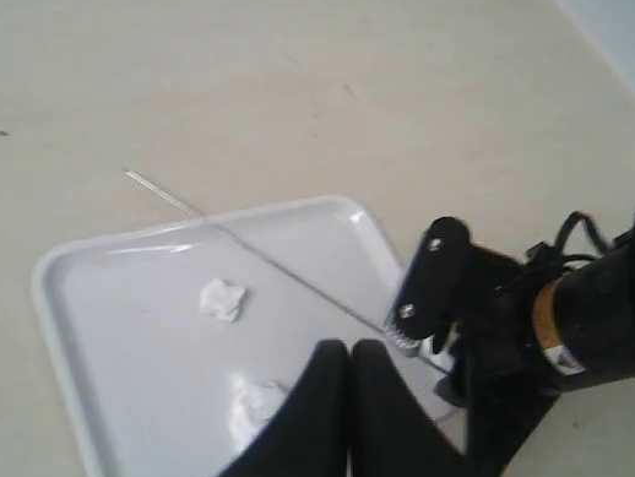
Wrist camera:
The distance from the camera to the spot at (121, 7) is 22.0 in.
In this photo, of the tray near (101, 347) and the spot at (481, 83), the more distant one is the spot at (481, 83).
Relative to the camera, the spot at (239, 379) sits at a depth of 15.9 in.
